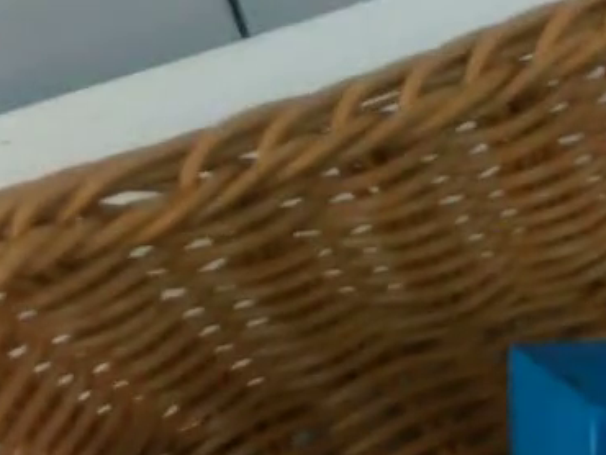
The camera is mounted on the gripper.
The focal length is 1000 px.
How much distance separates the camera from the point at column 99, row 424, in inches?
6.9

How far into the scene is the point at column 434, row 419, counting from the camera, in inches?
7.2

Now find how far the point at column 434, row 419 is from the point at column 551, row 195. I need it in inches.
1.8

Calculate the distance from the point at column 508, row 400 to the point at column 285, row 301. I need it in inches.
1.8

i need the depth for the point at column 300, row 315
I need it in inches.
7.2

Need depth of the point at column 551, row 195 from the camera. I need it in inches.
7.2

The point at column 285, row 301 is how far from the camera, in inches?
7.4

